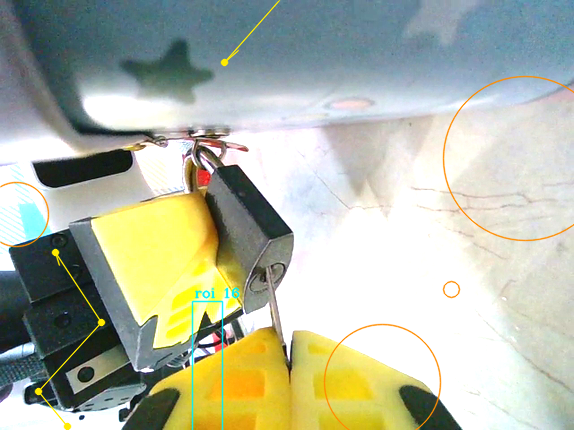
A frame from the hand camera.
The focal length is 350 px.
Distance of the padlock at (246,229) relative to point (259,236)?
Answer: My estimate is 0.2 in.
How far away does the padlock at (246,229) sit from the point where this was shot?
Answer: Close to 4.0 in.
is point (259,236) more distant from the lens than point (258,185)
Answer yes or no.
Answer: no
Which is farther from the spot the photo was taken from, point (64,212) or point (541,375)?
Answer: point (64,212)
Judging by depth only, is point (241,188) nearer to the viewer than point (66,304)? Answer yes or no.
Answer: yes
